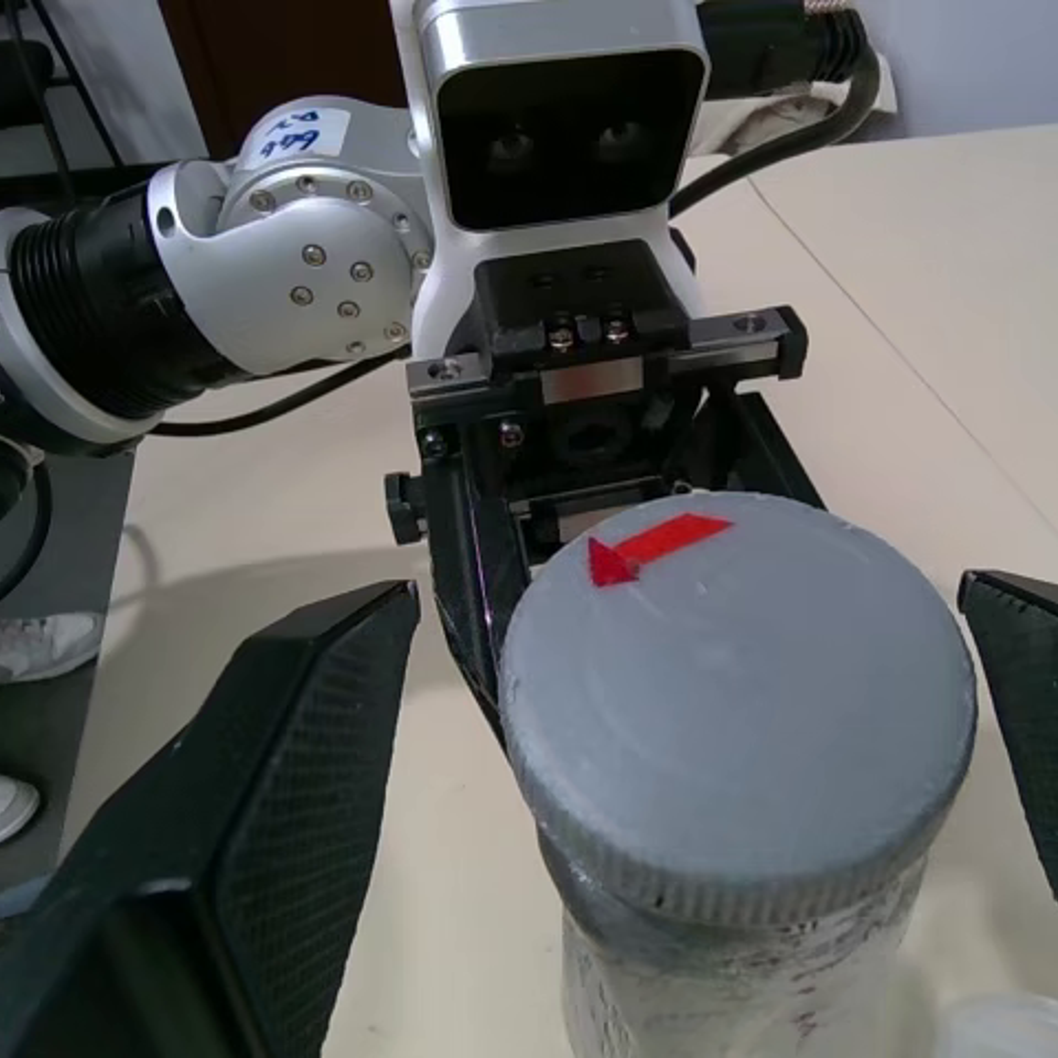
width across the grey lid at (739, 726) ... 2 inches
